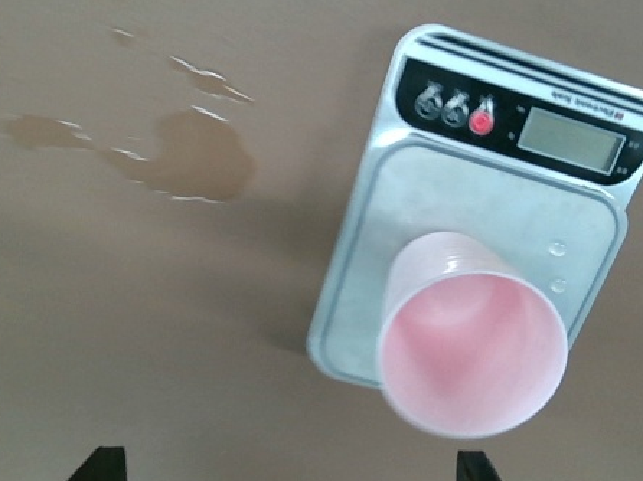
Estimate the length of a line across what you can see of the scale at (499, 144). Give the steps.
Real size ≈ 14.1 cm
Edge pixels: (354, 190), (608, 272)
Size in pixels = √((608 - 354)² + (272 - 190)²) = 267 px
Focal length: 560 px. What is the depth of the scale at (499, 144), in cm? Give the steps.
Distance from the camera = focal length · real size / size in pixels = 560 · 14.1 / 267 = 29.6 cm
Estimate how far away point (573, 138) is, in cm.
28.9
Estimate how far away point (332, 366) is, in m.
0.32
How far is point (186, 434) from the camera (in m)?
0.38
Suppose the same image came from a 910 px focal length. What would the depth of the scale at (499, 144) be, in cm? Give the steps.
Distance from the camera = focal length · real size / size in pixels = 910 · 14.1 / 267 = 48.1 cm
